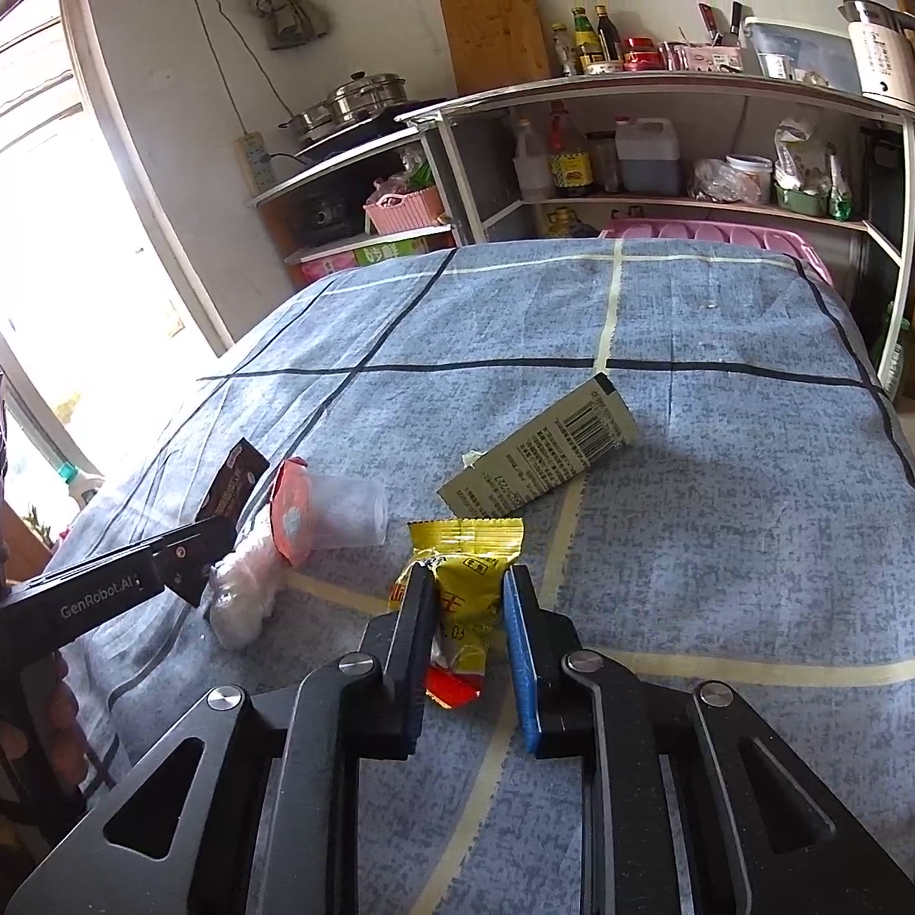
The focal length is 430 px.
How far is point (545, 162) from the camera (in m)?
0.947
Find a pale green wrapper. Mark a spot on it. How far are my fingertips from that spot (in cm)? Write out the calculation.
Where the fingertips would meet: at (468, 593), depth ≈ 12.9 cm
Pale green wrapper: at (545, 451), depth ≈ 16.9 cm
Forward = object depth - fingertip depth = 16.9 - 12.9 = 4.0 cm
Right of the fingertips ≈ 3.1 cm
Down from the fingertips ≈ -4.5 cm
Straight-line distance = sqrt(forward^2 + right^2 + down^2) = sqrt(4.0^2 + 3.1^2 + (-4.5)^2) = 6.8 cm
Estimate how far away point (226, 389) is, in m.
0.353
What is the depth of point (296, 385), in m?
0.311
